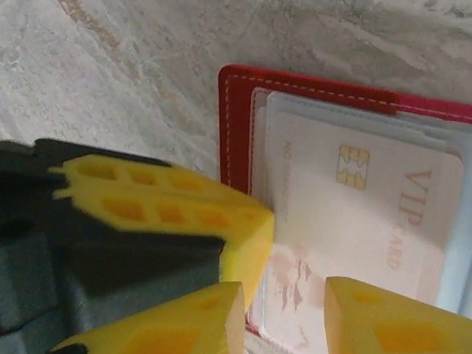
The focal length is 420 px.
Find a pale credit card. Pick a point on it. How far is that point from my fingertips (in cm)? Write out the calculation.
Where the fingertips would meet: pixel (284, 298), depth ~ 9.3 cm
Pale credit card: pixel (365, 201), depth ~ 11.5 cm
Forward = object depth - fingertip depth = 11.5 - 9.3 = 2.2 cm
Right of the fingertips ~ 2.3 cm
Down from the fingertips ~ -1.9 cm
Distance = sqrt(forward**2 + right**2 + down**2) = sqrt(2.2**2 + 2.3**2 + (-1.9)**2) = 3.7 cm
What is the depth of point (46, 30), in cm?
20.0
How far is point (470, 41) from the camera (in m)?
0.097
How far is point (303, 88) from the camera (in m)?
0.122
